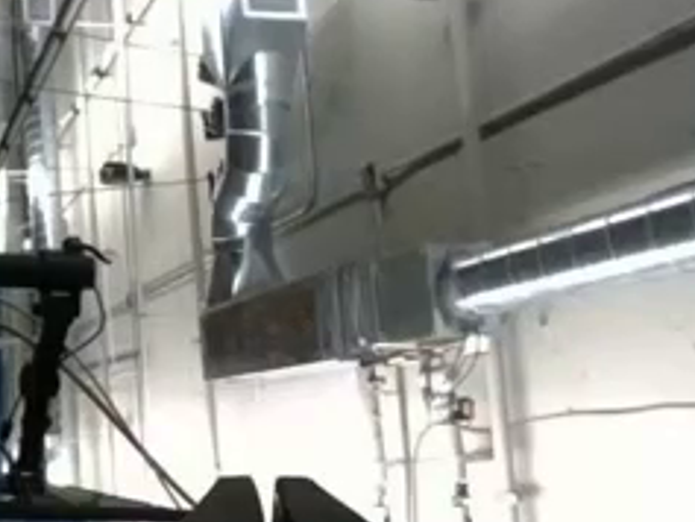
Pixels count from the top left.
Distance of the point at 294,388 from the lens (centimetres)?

410.3 cm

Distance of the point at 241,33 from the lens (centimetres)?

405.5 cm

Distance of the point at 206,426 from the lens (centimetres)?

472.0 cm

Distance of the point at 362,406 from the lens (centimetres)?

370.2 cm

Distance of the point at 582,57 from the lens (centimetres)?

298.2 cm

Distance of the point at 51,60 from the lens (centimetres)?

534.6 cm

